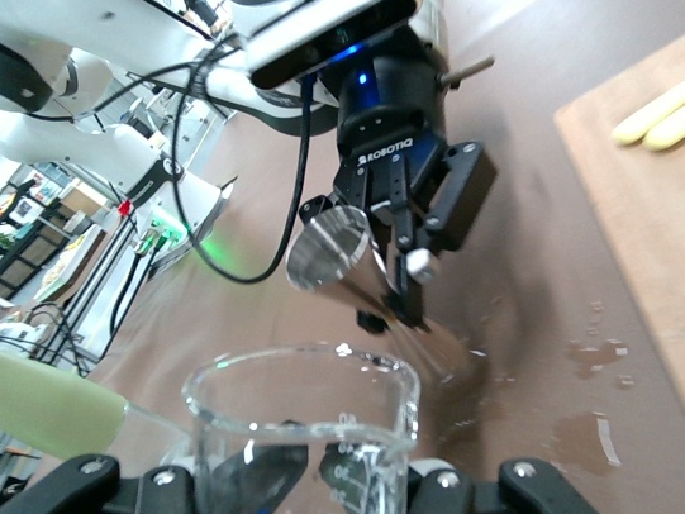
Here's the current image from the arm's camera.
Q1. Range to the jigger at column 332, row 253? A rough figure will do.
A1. 26 cm.

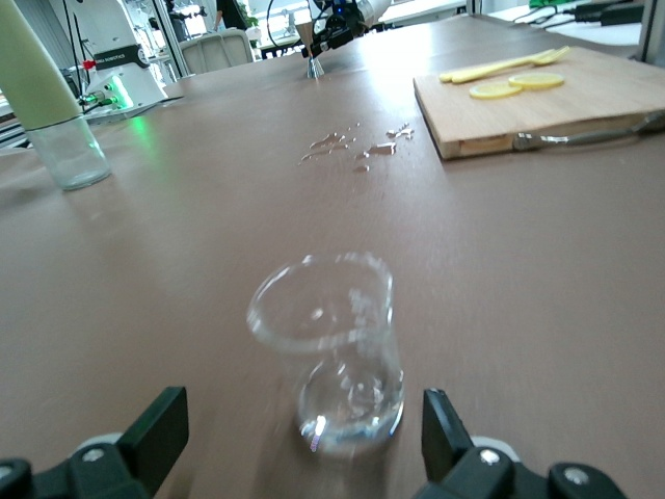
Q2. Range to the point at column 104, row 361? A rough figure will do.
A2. 22 cm.

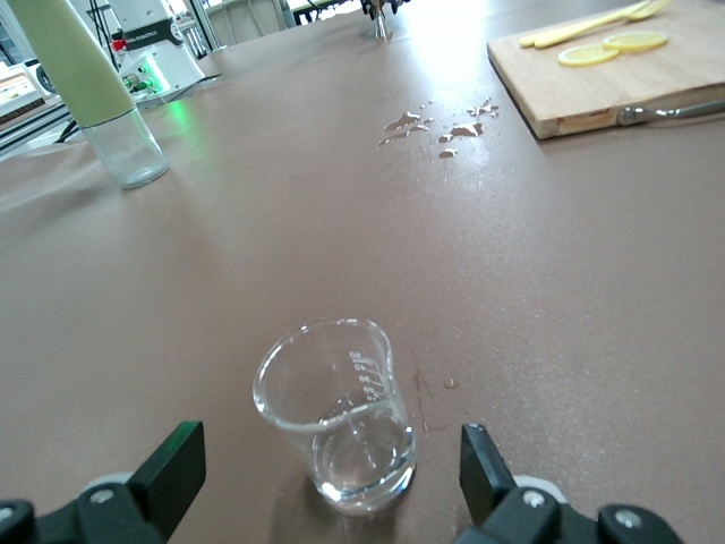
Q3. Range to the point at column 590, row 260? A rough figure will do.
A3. 24 cm.

